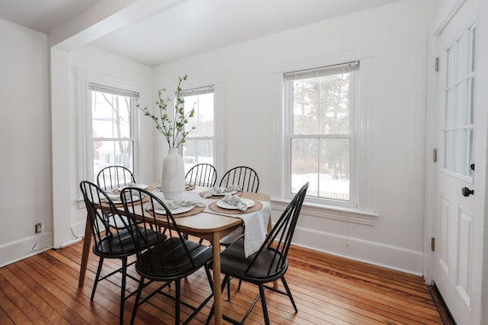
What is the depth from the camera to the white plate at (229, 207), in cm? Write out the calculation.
Edge pixels: (216, 204), (255, 204)
Physical size parallel to the image plane ≈ 30.1 cm
Size in the image = 255 - 216 = 39 px
Focal length ≈ 240 px
Distance from the camera = focal length · physical size / size in the image = 240 · 30.1 / 39 = 185.2 cm
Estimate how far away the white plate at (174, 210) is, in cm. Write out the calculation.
Edge pixels: (154, 211), (192, 209)
Physical size parallel to the image plane ≈ 27.2 cm
Size in the image = √((192 - 154)² + (211 - 209)²) = 38 px
Distance from the camera = focal length · physical size / size in the image = 240 · 27.2 / 38 = 171.8 cm
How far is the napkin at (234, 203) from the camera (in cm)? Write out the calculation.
Edge pixels: (225, 195), (246, 210)
Physical size parallel to the image plane ≈ 20.1 cm
Size in the image = √((246 - 225)² + (210 - 195)²) = 26 px
Distance from the camera = focal length · physical size / size in the image = 240 · 20.1 / 26 = 185.5 cm
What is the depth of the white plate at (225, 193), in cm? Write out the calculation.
Edge pixels: (212, 195), (237, 191)
Physical size parallel to the image plane ≈ 23.5 cm
Size in the image = √((237 - 212)² + (195 - 191)²) = 25 px
Distance from the camera = focal length · physical size / size in the image = 240 · 23.5 / 25 = 225.6 cm
